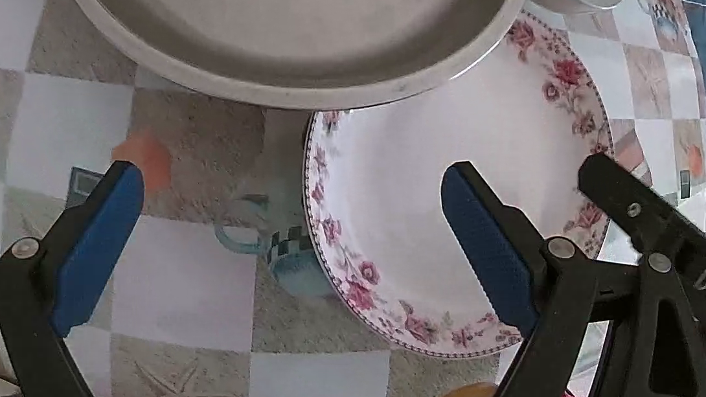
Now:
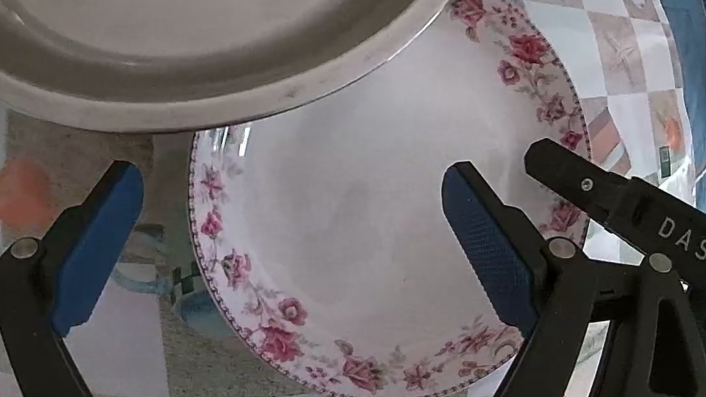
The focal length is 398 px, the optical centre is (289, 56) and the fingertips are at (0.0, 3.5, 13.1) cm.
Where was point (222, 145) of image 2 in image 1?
[329, 130]
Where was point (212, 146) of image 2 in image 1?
[322, 129]
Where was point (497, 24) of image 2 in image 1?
[544, 49]
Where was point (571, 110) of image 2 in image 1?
[600, 125]
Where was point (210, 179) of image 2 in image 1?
[319, 156]
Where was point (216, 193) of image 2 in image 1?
[321, 168]
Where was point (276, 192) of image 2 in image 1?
[365, 174]
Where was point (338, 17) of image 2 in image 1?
[421, 39]
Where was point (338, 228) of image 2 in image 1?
[409, 207]
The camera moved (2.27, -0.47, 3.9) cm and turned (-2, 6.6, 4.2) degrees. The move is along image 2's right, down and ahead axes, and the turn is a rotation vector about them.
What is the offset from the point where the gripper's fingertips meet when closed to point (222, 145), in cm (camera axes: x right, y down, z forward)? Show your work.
In image 1: (329, 130)
Lens distortion: small
With the camera's turn undone = (329, 130) rotated by (2, -6.6, -4.2) degrees = (288, 114)
Disparity in x = 288 - 222 = 66 px
Pixels from centre = 288 - 289 = -1 px
Depth = (focal length * move right - pixels from centre * move ahead) / disparity = (398 * 2.27 - (-1) * 3.9) / 66 = (903.46 - (-3.9)) / 66 = 907.36 / 66 = 13.7 cm
Right of the camera = (x - centre x) * depth / focal length = (222 - 289) * 13.7 / 398 = -2.3 cm
Down from the camera = (y - centre y) * depth / focal length = (145 - 56) * 13.7 / 398 = 3.1 cm
From the fingertips = (right, down, depth) - fingertips = (-2.3, 3.1, 13.7) - (0.0, 3.5, 13.1) = (-2.3, -0.4, 0.6) cm
Would the fingertips close on that exact spot? maybe
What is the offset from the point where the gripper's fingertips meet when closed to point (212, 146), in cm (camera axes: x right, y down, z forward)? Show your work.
In image 1: (322, 129)
Lens distortion: small
With the camera's turn undone = (322, 129) rotated by (2, -6.6, -4.2) degrees = (281, 114)
Disparity in x = 281 - 212 = 69 px
Pixels from centre = 281 - 289 = -8 px
Depth = (focal length * move right - pixels from centre * move ahead) / disparity = (398 * 2.27 - (-8) * 3.9) / 69 = (903.46 - (-31.2)) / 69 = 934.66 / 69 = 13.5 cm
Right of the camera = (x - centre x) * depth / focal length = (212 - 289) * 13.5 / 398 = -2.6 cm
Down from the camera = (y - centre y) * depth / focal length = (146 - 56) * 13.5 / 398 = 3.1 cm
From the fingertips = (right, down, depth) - fingertips = (-2.6, 3.1, 13.5) - (0.0, 3.5, 13.1) = (-2.6, -0.4, 0.4) cm
Would the fingertips close on that exact spot? maybe
